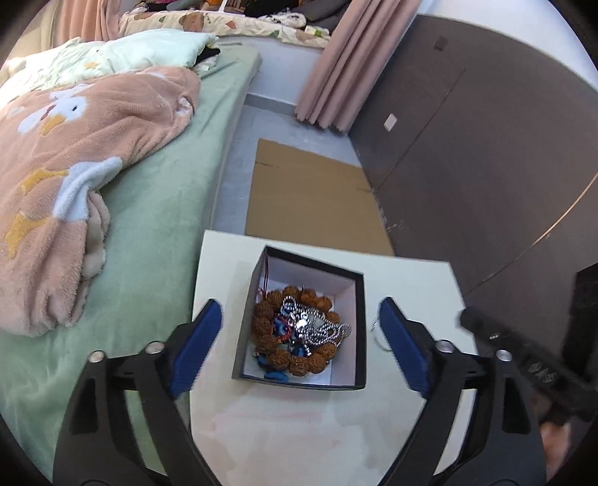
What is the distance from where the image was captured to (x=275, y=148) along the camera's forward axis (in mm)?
1220

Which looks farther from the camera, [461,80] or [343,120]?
[343,120]

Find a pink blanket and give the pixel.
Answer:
[75,157]

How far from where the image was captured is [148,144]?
28.4 cm

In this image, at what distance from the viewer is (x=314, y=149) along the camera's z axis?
1360 millimetres

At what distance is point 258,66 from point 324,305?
150.5 centimetres

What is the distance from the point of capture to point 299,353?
0.19 m

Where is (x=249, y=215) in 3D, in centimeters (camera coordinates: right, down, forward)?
(-19.3, -9.5, 88.5)

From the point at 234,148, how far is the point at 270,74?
2.285ft

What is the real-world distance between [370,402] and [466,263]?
0.70 metres

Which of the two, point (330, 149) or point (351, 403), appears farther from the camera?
point (330, 149)

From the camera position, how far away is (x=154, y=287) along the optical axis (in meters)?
0.20

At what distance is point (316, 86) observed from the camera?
48.23 inches

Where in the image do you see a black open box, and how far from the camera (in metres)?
[359,329], 0.199 metres

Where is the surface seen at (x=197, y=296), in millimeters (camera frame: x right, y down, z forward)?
(-102, 57, 211)

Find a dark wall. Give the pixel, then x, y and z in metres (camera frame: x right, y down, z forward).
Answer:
(486, 150), at (0.696, -0.334, 0.593)

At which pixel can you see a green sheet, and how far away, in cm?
[157, 232], 23.5 cm

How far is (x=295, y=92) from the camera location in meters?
1.41

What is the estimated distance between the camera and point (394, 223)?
1082 mm

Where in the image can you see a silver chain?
(318, 329)

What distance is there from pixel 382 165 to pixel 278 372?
127.9cm

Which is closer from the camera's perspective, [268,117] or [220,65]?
[220,65]

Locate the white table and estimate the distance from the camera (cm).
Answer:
[299,423], 17.1 cm
